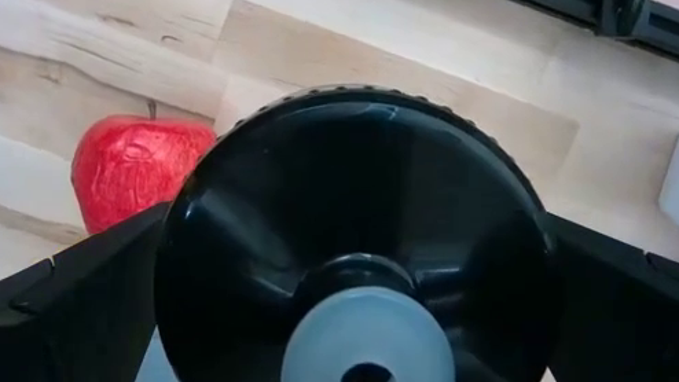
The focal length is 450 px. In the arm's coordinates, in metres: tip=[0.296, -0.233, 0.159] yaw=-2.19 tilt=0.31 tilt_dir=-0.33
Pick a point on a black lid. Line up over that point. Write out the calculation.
Black lid: at (356, 201)
Going straight down, the gripper lands at: (346, 224)
Gap right in the image ≈ 0.001 m
Gap up in the image ≈ 0.012 m
Image right, in the arm's axes = (cos(yaw), sin(yaw)) = (cos(-2.19), sin(-2.19)) = (-0.580, -0.814)
Image up, in the arm's axes = (-sin(yaw), cos(yaw)) = (0.814, -0.580)
Move = gap right * image right + gap up * image up = 0.001 * (-0.580, -0.814) + 0.012 * (0.814, -0.580) = (0.009, -0.008) m
New position = tip + move = (0.296, -0.233) + (0.009, -0.008) = (0.305, -0.241) m
Length of the move = sqrt(0.009^2 + (-0.008)^2) = 0.012 m
Lined up before the move (within 0.02 m)? 0.012 < 0.02, so yes
